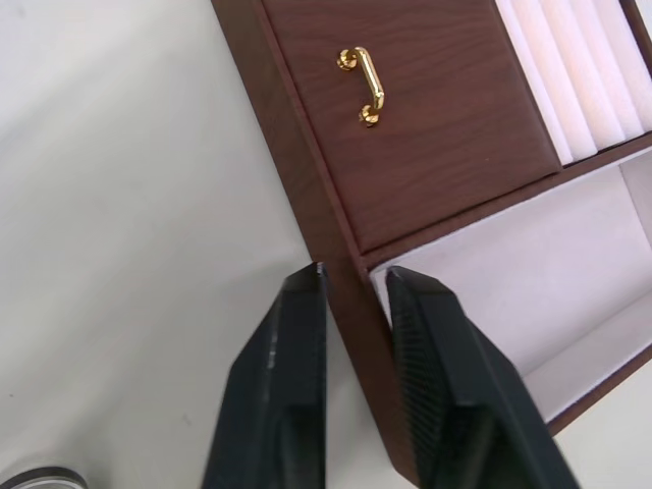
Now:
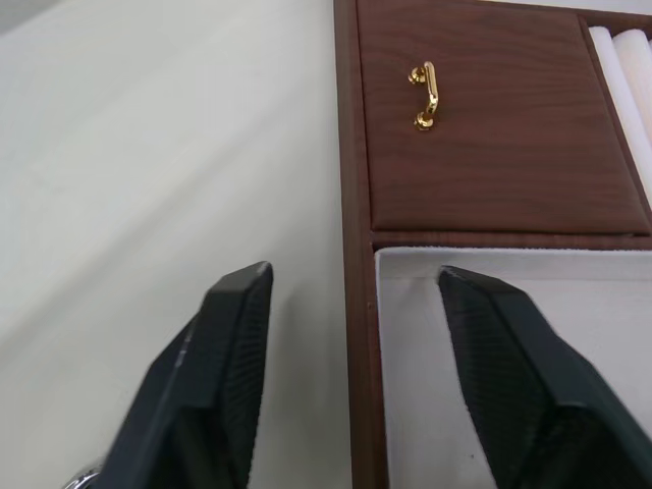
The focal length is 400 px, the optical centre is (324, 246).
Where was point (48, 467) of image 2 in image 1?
out of view
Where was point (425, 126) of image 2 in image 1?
moved
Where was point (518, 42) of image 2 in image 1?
out of view
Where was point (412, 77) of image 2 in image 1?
moved
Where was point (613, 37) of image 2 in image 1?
out of view
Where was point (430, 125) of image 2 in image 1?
moved
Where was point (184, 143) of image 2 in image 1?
out of view
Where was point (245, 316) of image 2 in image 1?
on the gripper
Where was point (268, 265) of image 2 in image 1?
on the gripper
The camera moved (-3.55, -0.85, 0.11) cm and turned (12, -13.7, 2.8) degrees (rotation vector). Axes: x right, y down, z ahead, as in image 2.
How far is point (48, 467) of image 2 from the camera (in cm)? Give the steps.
Same point in image 1: out of view, so can't triangulate
Estimated depth ~ 9.2 cm
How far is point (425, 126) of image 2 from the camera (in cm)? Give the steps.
Same point in image 1: it moved, so can't triangulate
Estimated depth ~ 10.6 cm
